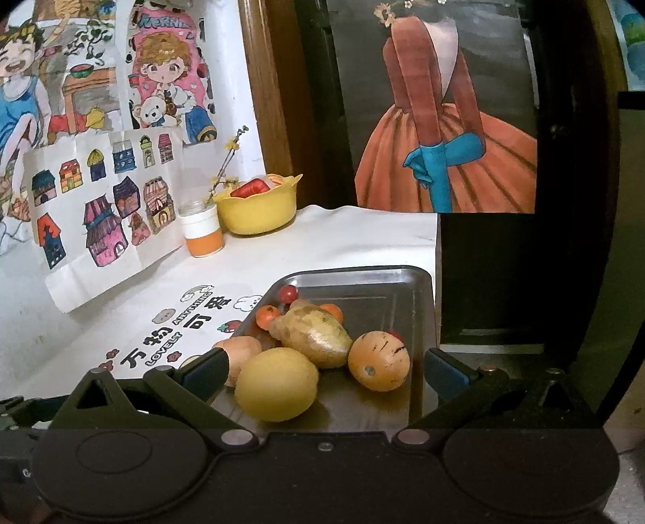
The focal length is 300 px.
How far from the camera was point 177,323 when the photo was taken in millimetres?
369

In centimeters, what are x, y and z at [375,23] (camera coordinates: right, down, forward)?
(15.0, -75.2, 64.8)

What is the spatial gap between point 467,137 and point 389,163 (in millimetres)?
258

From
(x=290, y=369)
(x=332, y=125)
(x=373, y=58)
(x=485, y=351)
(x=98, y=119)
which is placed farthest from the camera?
(x=485, y=351)

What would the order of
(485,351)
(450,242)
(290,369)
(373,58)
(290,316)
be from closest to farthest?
(290,369) < (290,316) < (373,58) < (450,242) < (485,351)

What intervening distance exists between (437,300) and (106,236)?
0.508 metres

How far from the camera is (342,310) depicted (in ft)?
1.129

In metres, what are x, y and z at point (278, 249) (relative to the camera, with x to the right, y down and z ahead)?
(-0.087, -0.053, 0.559)

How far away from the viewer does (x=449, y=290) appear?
3.311ft

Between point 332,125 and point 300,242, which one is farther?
point 332,125

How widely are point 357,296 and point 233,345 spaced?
171 mm

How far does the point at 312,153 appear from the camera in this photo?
33.14 inches

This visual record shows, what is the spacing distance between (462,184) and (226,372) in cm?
90.3

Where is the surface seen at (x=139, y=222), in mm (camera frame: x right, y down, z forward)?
(-335, -99, 465)

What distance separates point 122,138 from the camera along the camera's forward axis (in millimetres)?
406

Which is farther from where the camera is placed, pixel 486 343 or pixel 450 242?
pixel 486 343

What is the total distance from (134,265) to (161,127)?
283 mm

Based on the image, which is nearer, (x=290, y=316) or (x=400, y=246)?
(x=290, y=316)

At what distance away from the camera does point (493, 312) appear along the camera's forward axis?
3.263ft

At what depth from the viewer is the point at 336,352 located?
240mm

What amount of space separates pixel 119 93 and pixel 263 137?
400 mm

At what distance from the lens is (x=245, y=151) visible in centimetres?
75.1

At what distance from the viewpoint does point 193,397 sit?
0.228 feet
